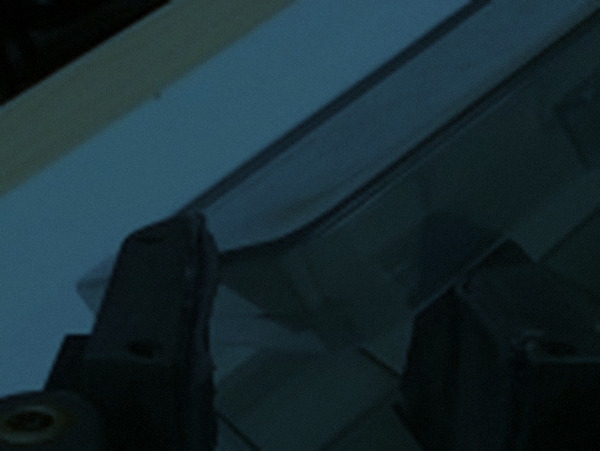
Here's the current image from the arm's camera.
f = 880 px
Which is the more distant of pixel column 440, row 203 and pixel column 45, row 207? pixel column 45, row 207
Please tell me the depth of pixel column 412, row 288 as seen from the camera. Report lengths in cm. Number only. 9.2
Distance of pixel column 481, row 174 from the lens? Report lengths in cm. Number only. 9.4
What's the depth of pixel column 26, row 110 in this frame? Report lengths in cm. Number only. 39.9
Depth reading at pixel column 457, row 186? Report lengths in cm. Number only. 9.3
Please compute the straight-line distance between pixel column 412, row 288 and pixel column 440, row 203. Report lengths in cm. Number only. 0.9
